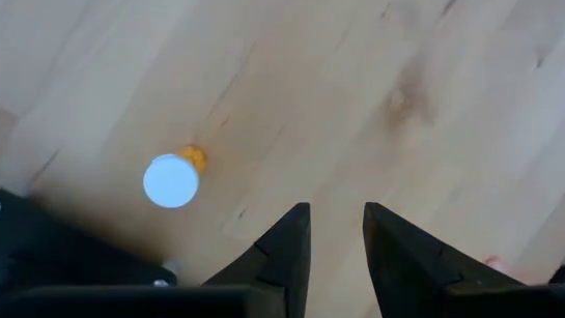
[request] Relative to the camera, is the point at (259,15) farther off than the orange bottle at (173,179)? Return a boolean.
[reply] True
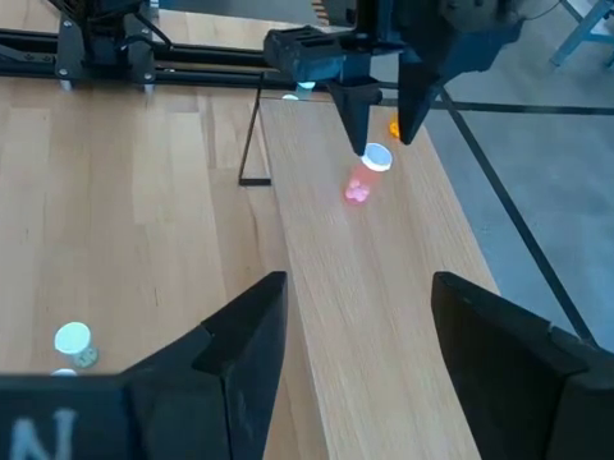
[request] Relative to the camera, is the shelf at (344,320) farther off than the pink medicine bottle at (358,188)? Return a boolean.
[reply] False
